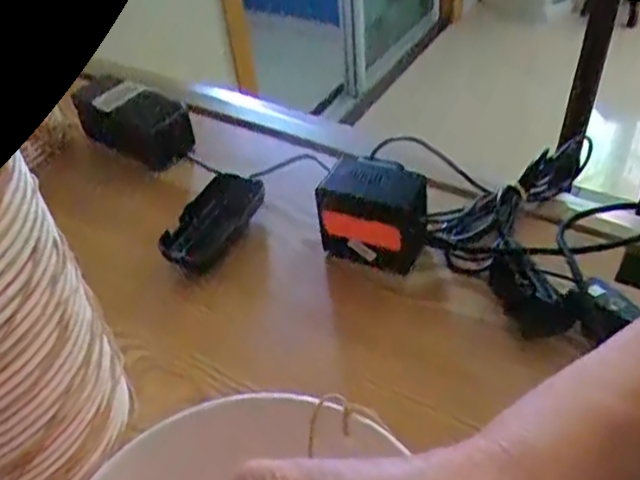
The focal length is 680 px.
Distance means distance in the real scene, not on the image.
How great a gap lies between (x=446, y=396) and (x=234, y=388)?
0.149 metres

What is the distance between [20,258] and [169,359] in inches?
7.48

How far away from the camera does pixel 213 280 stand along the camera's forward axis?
0.554 metres

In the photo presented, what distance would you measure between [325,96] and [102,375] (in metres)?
2.493

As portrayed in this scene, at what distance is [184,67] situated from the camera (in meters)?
1.730

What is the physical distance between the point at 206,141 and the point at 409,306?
334mm

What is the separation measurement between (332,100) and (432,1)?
554 millimetres

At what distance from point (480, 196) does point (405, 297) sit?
4.82 inches

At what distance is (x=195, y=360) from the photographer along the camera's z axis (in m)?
0.503

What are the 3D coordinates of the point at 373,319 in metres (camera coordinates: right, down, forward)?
(0.041, 0.061, 0.514)

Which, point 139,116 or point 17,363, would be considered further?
point 139,116

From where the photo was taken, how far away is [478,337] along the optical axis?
0.496m

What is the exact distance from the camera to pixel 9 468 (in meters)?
0.364

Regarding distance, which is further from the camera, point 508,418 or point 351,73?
point 351,73

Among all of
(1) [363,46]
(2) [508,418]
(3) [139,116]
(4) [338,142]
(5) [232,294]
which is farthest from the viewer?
(1) [363,46]

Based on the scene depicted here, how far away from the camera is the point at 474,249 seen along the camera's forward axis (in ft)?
1.746

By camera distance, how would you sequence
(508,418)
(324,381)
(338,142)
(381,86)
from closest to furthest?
(508,418)
(324,381)
(338,142)
(381,86)

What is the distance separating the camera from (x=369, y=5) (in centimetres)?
232.1

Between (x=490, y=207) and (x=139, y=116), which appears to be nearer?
(x=490, y=207)

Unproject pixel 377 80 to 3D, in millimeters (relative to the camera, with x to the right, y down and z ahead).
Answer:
(224, -616, 2617)

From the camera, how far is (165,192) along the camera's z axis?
0.633 metres

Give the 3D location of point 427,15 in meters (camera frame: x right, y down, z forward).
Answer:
(0.403, -0.837, 2.526)

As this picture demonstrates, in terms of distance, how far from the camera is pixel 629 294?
18.79 inches
